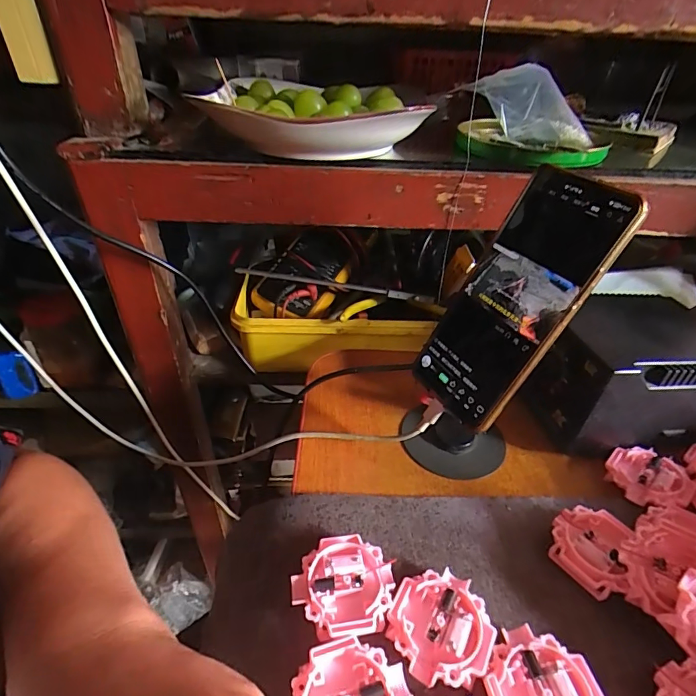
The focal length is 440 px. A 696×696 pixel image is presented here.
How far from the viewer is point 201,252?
649 millimetres

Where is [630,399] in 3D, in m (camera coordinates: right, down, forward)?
(0.199, 0.036, 0.307)

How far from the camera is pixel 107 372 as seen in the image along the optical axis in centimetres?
62.7

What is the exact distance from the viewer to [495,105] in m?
0.426

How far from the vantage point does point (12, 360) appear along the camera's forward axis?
56.8 cm

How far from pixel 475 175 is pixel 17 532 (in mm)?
398

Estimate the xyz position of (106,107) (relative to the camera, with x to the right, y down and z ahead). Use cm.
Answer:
(-18.5, -18.4, 33.5)

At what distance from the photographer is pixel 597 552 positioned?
0.263m

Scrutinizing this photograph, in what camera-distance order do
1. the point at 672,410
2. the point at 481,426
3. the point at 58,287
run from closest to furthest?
the point at 481,426 → the point at 672,410 → the point at 58,287

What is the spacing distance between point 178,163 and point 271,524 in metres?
0.286

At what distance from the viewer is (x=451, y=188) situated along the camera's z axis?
1.204ft

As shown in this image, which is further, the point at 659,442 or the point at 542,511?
the point at 659,442

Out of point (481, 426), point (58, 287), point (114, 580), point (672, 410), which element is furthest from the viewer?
point (58, 287)

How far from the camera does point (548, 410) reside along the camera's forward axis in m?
0.353

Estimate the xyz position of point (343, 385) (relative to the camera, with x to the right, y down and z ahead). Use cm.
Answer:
(-0.4, 3.5, 40.1)

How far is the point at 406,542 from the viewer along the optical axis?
0.277 meters

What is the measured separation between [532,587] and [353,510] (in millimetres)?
116

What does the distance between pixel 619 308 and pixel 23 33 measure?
50.0cm

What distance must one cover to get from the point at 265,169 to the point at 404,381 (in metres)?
0.219

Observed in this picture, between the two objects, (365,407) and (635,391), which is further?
(365,407)

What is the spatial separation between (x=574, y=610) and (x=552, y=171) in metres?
0.260

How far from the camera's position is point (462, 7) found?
1.020ft
